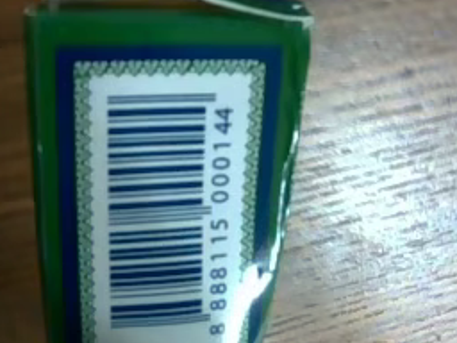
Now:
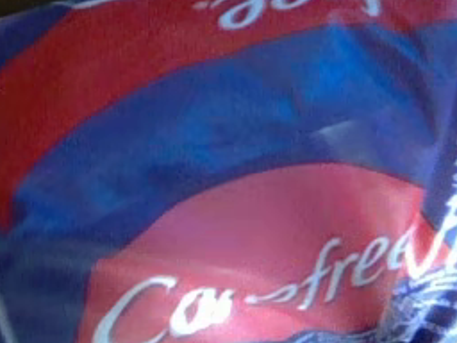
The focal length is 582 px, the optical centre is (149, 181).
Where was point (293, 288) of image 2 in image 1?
out of view
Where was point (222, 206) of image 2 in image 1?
out of view
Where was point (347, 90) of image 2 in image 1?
out of view
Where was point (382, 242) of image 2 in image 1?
out of view
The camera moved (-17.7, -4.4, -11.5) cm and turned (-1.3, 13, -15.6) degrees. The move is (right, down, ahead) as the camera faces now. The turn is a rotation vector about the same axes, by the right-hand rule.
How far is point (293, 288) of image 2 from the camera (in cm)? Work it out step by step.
In image 1: out of view, so can't triangulate
Depth by eye: about 7.3 cm
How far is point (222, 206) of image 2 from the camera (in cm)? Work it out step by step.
In image 1: out of view, so can't triangulate
Depth by eye: about 6.8 cm
